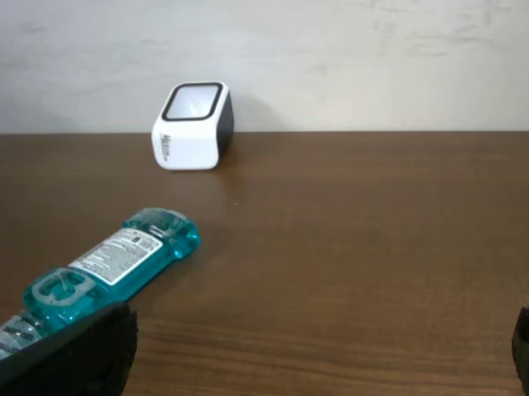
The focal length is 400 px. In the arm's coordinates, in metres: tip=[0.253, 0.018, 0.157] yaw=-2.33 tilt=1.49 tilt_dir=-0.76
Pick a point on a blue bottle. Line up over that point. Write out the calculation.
Blue bottle: at (156, 240)
Where the gripper would land: below the image
Offset right in the image ≈ -0.158 m
Offset up in the image ≈ 0.217 m
Image right, in the arm's axes = (cos(yaw), sin(yaw)) = (cos(-2.33), sin(-2.33)) = (-0.688, -0.725)
Image up, in the arm's axes = (-sin(yaw), cos(yaw)) = (0.725, -0.688)
Move = offset right × image right + offset up × image up = -0.158 × (-0.688, -0.725) + 0.217 × (0.725, -0.688) = (0.266, -0.035) m
New position = tip + move = (0.253, 0.018) + (0.266, -0.035) = (0.519, -0.017) m
Length of the move = √(0.266² + (-0.035)²) = 0.268 m
Lined up already (within 0.02 m)? 0.268 ≥ 0.02, so no
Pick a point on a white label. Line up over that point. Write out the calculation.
White label: at (119, 254)
Where the gripper would land: below the image
Offset right in the image ≈ -0.182 m
Offset up in the image ≈ 0.194 m
Image right, in the arm's axes = (cos(yaw), sin(yaw)) = (cos(-2.33), sin(-2.33)) = (-0.688, -0.725)
Image up, in the arm's axes = (-sin(yaw), cos(yaw)) = (0.725, -0.688)
Move = offset right × image right + offset up × image up = -0.182 × (-0.688, -0.725) + 0.194 × (0.725, -0.688) = (0.266, -0.002) m
New position = tip + move = (0.253, 0.018) + (0.266, -0.002) = (0.519, 0.016) m
Length of the move = √(0.266² + (-0.002)²) = 0.266 m
Lined up already (within 0.02 m)? 0.266 ≥ 0.02, so no
